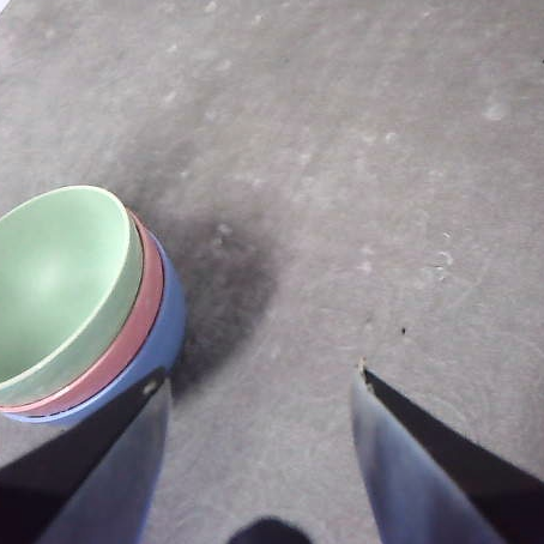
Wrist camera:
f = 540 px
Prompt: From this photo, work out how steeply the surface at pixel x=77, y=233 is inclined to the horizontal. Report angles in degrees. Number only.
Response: 69

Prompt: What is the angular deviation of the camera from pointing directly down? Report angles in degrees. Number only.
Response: 37

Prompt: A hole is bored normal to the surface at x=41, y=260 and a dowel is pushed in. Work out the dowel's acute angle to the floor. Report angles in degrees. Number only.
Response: 22

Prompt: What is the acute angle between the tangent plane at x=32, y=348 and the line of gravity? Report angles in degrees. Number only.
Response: 32

